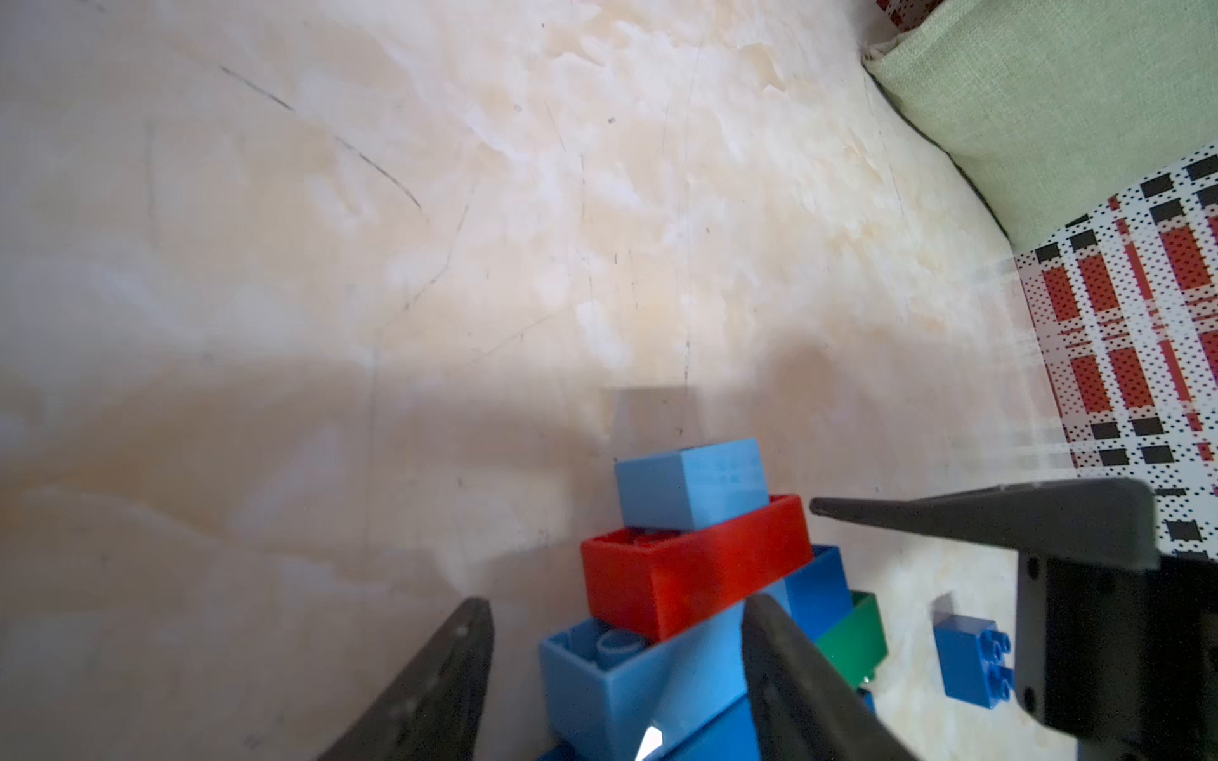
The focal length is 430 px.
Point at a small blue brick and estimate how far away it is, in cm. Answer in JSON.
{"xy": [682, 489], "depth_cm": 11.4}
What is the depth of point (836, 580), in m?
0.14
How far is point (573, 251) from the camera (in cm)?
14.4
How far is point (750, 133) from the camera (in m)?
0.23
